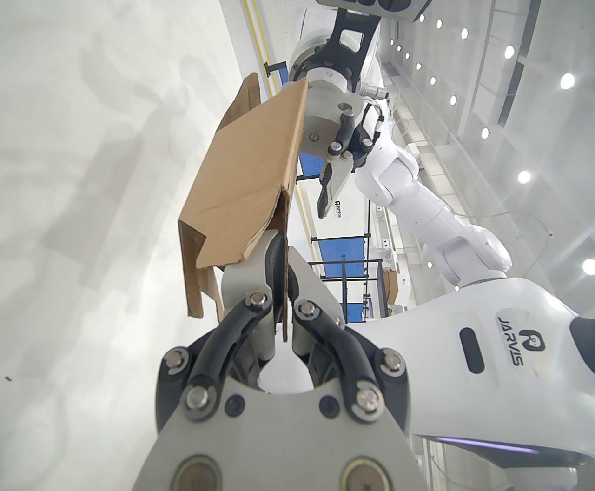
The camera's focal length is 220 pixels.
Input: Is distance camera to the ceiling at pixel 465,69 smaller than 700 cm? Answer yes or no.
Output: yes
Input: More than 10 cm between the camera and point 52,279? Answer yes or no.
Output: yes
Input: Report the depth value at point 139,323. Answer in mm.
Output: 226
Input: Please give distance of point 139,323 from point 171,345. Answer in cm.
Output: 6.0
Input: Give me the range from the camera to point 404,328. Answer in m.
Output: 0.427
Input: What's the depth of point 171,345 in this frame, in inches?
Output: 10.5
